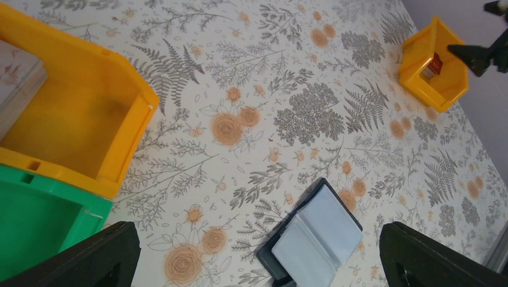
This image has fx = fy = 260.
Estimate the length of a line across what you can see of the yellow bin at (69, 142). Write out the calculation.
Actual span ≈ 11.9 cm
Edges: (27, 170), (85, 41)
Apparent span = √((85 - 27)² + (170 - 41)²) = 141 px
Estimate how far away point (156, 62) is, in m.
0.336
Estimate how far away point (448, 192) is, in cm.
53.5
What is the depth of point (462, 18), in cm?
65.8
